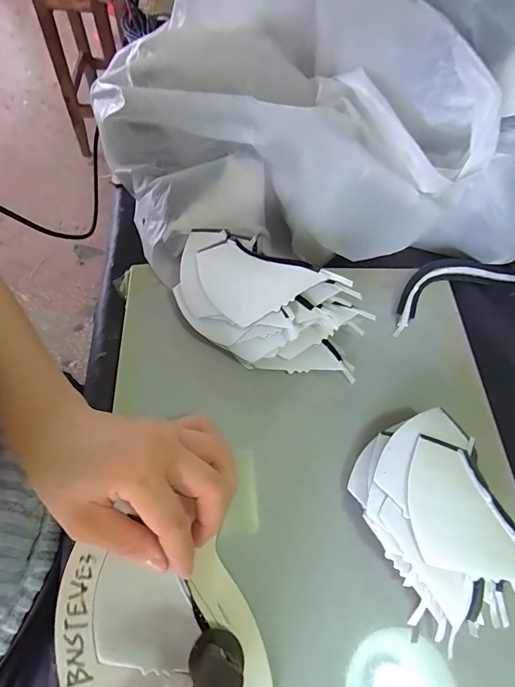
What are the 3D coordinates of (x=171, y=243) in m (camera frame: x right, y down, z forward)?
(-0.072, -0.080, 0.322)

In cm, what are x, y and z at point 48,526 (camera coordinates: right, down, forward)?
(-17.2, 15.1, 30.0)

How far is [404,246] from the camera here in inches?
13.58

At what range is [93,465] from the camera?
20.0 cm

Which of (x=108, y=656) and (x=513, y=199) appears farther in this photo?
(x=513, y=199)

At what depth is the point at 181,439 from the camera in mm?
229

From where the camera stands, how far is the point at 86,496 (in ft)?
0.656

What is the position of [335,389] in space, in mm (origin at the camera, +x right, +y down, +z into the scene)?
(61, 38, 302)

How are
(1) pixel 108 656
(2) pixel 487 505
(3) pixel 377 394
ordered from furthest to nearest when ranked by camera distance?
1. (3) pixel 377 394
2. (2) pixel 487 505
3. (1) pixel 108 656

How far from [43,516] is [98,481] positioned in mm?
157

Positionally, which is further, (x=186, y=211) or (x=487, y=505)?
(x=186, y=211)

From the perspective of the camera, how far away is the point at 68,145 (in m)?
1.485

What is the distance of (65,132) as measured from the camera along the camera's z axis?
5.028ft

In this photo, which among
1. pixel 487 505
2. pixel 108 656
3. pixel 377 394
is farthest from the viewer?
pixel 377 394

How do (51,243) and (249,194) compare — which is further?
(51,243)

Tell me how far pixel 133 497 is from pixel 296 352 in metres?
0.159

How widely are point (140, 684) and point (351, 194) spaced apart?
0.355 m

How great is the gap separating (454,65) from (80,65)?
1.660m

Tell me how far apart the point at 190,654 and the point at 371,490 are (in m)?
0.140

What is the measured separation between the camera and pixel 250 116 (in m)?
0.301

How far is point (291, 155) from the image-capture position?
0.311 meters

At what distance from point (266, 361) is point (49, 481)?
167mm

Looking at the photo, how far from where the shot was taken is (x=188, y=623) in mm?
210
